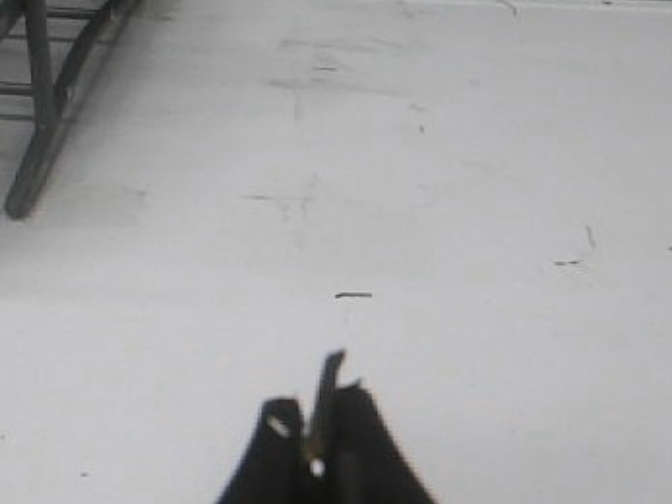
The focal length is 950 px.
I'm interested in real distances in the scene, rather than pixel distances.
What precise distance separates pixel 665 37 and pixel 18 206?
0.418 metres

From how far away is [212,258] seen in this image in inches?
16.01

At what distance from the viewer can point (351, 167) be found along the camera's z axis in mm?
472

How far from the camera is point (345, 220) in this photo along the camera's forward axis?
43.4cm

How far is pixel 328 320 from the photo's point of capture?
0.378 m

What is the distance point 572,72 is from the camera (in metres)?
0.570

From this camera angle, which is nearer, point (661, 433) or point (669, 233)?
point (661, 433)

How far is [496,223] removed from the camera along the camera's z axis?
0.438 metres

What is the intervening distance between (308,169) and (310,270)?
0.081m

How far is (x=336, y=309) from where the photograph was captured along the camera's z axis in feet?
1.258

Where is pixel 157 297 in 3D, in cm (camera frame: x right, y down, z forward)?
(-7.2, 1.8, 38.3)

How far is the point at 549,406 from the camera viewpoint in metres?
0.346

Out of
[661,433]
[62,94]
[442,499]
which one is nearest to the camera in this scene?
[442,499]

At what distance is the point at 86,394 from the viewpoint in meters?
0.338

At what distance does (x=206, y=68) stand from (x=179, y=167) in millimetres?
111

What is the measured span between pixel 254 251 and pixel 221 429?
103 mm

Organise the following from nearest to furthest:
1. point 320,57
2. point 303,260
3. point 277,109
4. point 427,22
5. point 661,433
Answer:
1. point 661,433
2. point 303,260
3. point 277,109
4. point 320,57
5. point 427,22

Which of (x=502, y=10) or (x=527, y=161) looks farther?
(x=502, y=10)

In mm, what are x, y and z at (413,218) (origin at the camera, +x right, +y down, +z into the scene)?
(36, -16, 438)

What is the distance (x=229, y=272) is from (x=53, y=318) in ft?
0.242

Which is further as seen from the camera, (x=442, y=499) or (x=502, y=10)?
(x=502, y=10)

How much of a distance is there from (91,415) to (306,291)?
0.103 metres

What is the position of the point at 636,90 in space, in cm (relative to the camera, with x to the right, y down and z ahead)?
(17.3, -9.4, 55.5)
